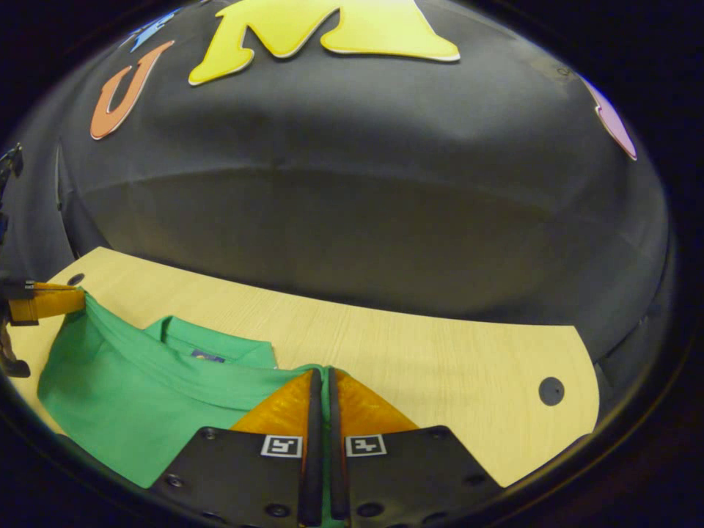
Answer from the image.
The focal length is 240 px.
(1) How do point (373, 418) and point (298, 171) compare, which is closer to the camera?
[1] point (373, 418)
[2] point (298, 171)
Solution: [1]
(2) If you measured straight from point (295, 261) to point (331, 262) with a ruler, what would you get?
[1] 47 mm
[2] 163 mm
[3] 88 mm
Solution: [1]
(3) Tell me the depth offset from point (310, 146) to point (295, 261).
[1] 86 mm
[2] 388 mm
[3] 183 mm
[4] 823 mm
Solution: [1]
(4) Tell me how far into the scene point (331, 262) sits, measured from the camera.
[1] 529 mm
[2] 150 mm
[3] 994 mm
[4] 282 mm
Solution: [4]
